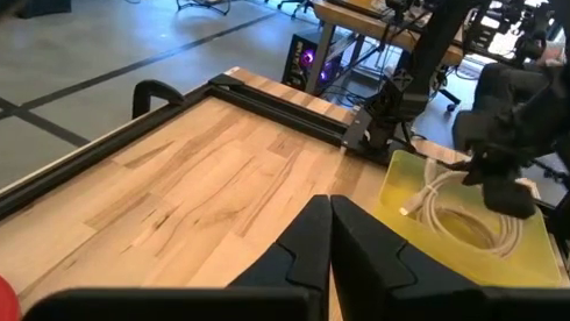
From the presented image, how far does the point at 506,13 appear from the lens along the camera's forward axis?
1.879 meters

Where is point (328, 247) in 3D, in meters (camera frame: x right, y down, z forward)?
(0.009, 0.017, 0.074)

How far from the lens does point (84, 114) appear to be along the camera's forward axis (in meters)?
2.135

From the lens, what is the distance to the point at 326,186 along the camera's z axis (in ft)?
2.125

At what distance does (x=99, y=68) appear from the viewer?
2634 mm

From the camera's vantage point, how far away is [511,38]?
6.302ft

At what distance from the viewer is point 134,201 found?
0.518m

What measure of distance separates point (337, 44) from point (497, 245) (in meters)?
2.369

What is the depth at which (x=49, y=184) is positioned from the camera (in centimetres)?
49.9

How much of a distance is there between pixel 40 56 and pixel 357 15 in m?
2.155

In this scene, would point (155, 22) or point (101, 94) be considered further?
point (155, 22)

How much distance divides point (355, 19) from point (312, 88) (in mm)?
542

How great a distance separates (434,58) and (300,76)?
2.196 m

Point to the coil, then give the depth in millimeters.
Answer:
(468, 221), 621 millimeters

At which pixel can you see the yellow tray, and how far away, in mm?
(411, 176), 686 mm

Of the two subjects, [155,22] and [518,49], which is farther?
[155,22]

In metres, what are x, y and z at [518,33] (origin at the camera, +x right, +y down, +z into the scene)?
(1.195, -0.652, 1.857)

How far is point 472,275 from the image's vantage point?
0.521 m

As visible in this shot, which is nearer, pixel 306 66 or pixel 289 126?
pixel 289 126
